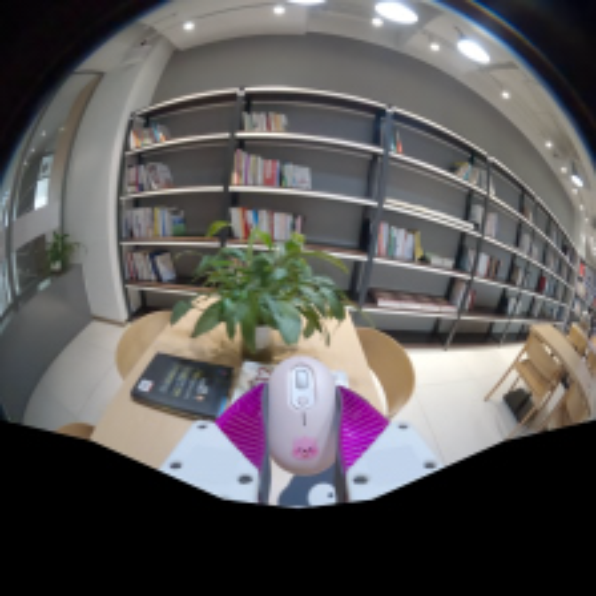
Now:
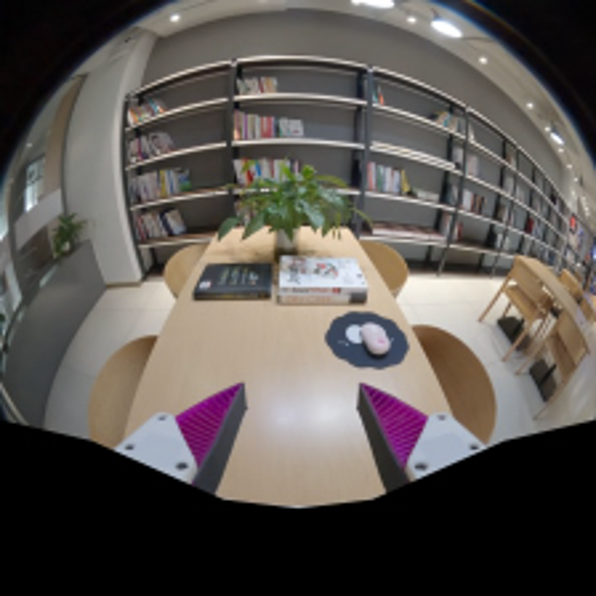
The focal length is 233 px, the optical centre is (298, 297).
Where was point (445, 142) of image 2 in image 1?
[464, 198]
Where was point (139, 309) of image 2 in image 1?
hidden
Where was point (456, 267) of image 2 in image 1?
[464, 337]
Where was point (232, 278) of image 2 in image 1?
[178, 383]
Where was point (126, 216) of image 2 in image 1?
[116, 251]
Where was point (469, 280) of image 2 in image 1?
[477, 352]
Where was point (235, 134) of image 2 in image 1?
[234, 178]
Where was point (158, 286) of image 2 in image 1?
hidden
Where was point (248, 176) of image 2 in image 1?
[245, 229]
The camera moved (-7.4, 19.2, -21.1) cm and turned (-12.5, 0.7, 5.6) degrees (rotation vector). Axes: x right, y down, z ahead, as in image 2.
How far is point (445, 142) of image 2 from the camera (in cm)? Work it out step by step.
Same point in image 1: (464, 198)
Lens distortion: too large to triangulate
Estimated depth ≈ 171.2 cm
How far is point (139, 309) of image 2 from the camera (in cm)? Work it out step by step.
Same point in image 1: hidden, so can't triangulate
Estimated depth ≈ 185.0 cm
